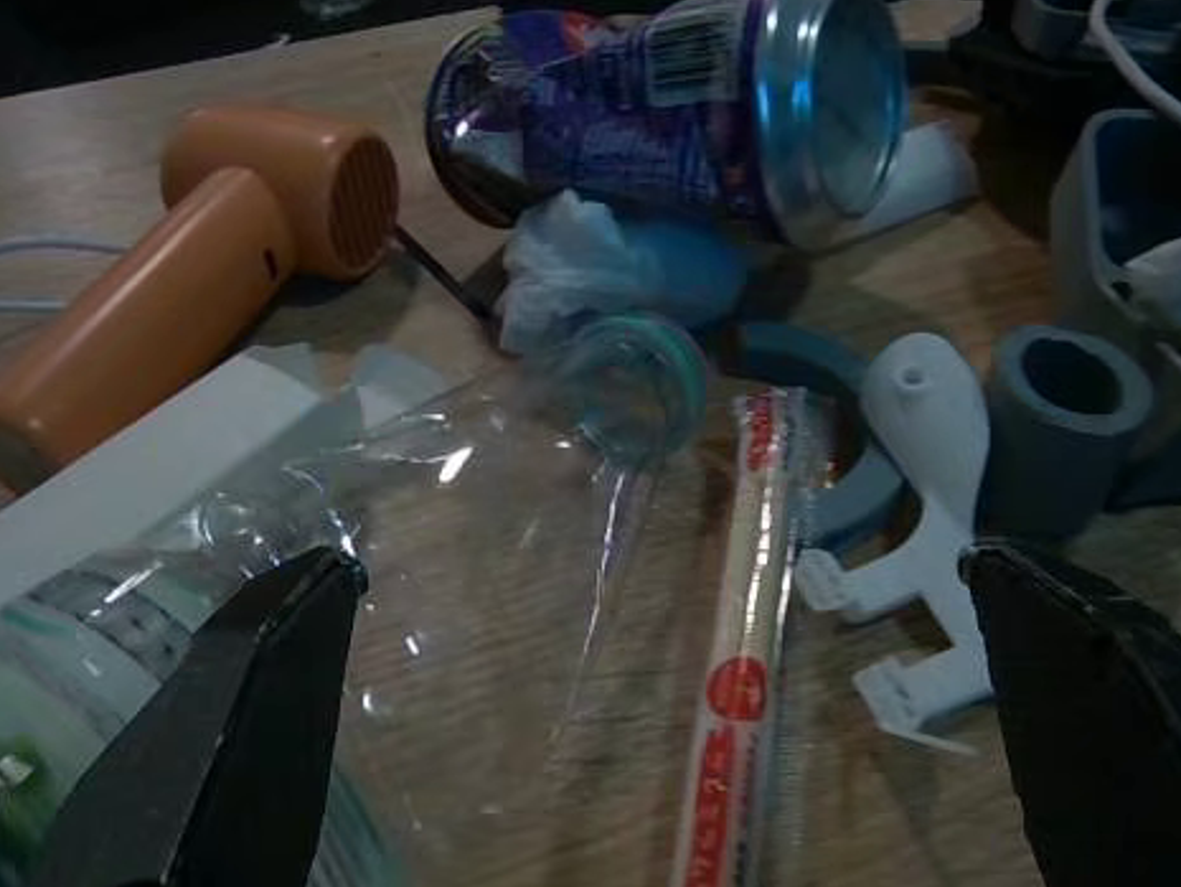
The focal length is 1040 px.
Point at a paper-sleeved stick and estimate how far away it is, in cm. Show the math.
Location: (735, 700)
Endpoints: (697, 720), (770, 731)
Apparent span = sqrt((770 - 697)**2 + (731 - 720)**2) = 74 px
True span ~ 1.2 cm
Distance = focal length * true span / apparent span = 1040 * 1.2 / 74 = 16.9 cm
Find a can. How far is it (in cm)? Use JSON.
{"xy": [687, 77], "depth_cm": 22.7}
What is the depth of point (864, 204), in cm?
24.2
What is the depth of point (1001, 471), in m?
0.208
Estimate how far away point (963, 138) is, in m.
0.350
